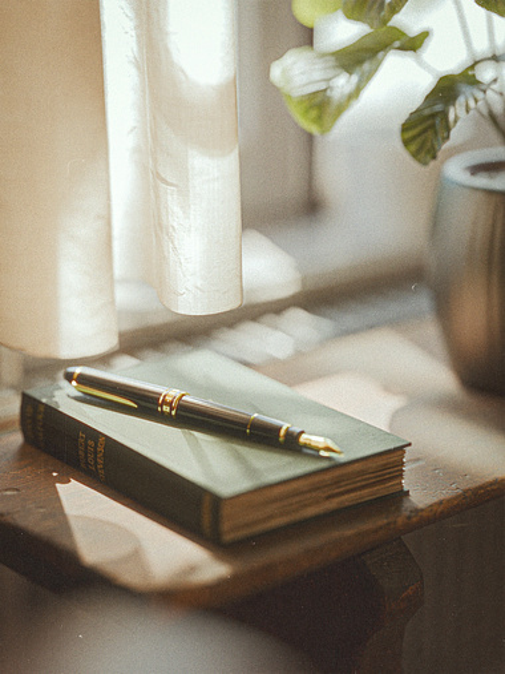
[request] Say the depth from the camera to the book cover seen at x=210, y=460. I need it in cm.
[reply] Its depth is about 62 centimetres.
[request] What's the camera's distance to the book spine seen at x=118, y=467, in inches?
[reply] The camera is 25 inches from the book spine seen at x=118, y=467.
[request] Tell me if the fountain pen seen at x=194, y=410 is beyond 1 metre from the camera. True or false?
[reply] false
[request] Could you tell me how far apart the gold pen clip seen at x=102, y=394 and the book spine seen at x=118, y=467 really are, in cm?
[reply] Just about 5 centimetres.
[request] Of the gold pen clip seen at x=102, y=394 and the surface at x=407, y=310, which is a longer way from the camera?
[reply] The surface at x=407, y=310, it's more distant.
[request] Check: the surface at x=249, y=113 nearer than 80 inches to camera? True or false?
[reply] true
